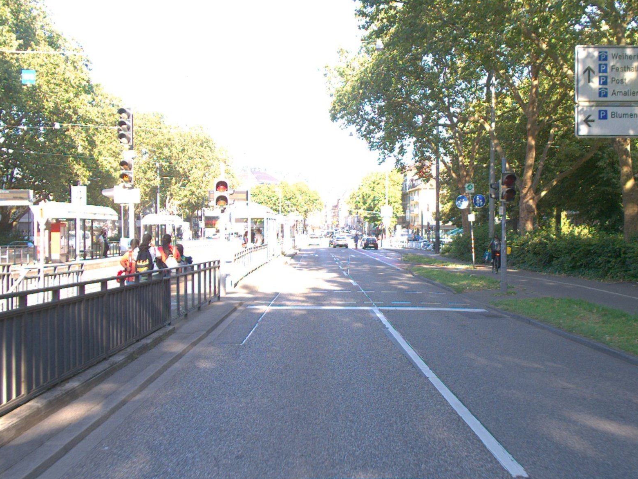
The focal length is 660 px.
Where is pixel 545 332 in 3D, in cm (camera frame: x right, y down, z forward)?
(400, 157, 1155)

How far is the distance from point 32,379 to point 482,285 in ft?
54.7

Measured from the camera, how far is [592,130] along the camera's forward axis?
1427 centimetres

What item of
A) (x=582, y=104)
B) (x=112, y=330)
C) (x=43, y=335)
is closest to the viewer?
(x=43, y=335)

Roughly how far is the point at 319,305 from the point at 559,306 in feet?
18.1

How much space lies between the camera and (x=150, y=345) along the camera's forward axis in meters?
9.01

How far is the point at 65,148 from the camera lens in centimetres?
5623

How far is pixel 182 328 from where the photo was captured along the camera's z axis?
442 inches

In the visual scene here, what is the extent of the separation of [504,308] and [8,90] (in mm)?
35846

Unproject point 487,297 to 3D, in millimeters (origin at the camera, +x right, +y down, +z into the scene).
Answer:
(4615, 1500, 17917)

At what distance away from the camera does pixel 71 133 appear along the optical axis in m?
51.0

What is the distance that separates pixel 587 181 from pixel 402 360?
1596 inches

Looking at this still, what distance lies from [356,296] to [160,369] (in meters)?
10.7

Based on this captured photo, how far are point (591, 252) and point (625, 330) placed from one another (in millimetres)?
13299

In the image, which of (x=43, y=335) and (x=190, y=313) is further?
(x=190, y=313)

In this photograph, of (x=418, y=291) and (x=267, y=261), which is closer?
(x=418, y=291)

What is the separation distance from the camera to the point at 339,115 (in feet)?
125

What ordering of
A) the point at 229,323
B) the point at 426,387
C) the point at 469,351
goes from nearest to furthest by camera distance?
the point at 426,387 < the point at 469,351 < the point at 229,323

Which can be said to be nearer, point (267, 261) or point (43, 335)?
point (43, 335)

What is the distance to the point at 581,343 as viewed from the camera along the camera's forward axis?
1032 cm

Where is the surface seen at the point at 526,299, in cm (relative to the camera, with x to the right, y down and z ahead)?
(498, 137, 1573)

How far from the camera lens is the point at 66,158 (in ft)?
184

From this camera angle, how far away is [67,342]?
21.2ft
